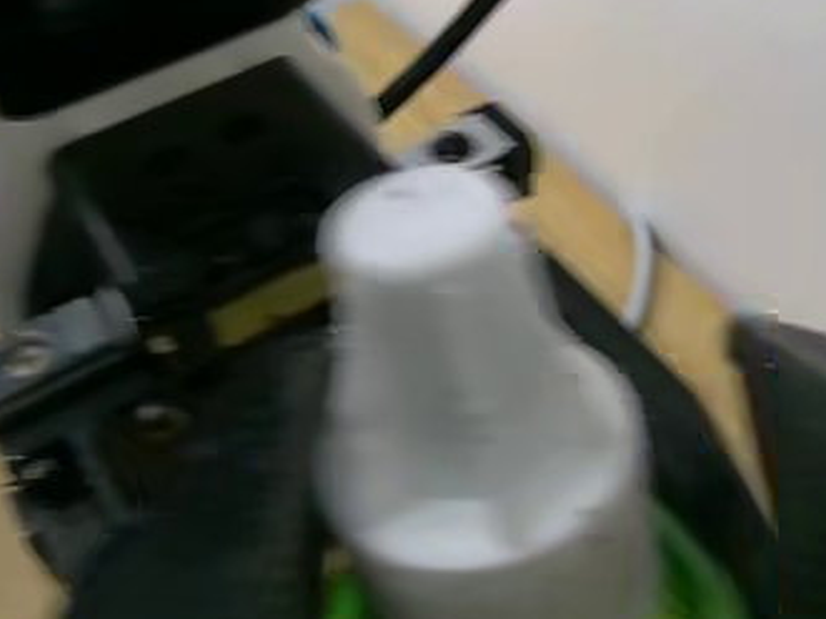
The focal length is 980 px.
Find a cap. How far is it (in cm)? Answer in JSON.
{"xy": [459, 402], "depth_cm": 7.3}
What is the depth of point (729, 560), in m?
0.105
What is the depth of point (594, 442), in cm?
7.6
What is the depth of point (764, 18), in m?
0.291
